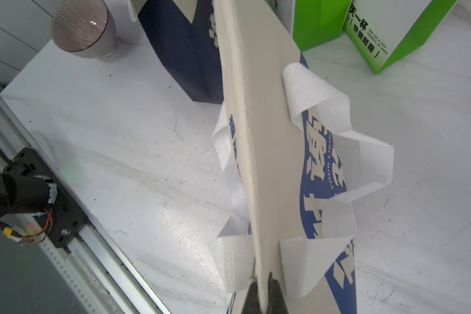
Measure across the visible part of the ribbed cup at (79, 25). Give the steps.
Real span ≈ 12.8 cm
Endpoints: (50, 25), (115, 25)
Span in the image = 115 - 50 = 65 px
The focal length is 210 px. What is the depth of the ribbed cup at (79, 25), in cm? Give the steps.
Distance from the camera = focal length · real span / span in the image = 210 · 12.8 / 65 = 41.4 cm
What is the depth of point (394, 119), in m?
0.357
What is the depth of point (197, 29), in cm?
21.8
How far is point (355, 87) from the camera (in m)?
0.371
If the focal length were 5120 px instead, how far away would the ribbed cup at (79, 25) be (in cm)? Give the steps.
Distance from the camera = focal length · real span / span in the image = 5120 · 12.8 / 65 = 1008.2 cm
